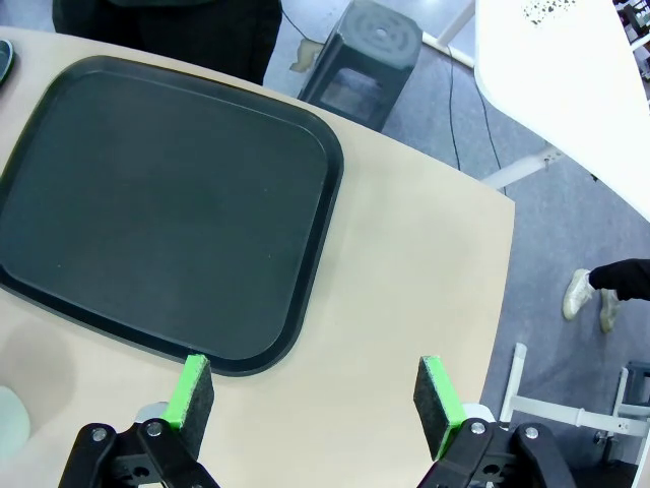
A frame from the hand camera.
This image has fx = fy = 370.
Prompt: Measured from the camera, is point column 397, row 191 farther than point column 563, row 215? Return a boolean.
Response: false

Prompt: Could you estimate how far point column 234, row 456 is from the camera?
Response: 30.6 cm

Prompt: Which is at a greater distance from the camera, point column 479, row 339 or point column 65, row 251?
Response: point column 479, row 339

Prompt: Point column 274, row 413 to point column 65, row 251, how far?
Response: 25.4 cm

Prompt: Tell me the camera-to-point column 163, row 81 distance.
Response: 33.3 cm

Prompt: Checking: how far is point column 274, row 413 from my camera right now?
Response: 32.2 cm

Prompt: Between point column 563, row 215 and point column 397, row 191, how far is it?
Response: 155.2 cm

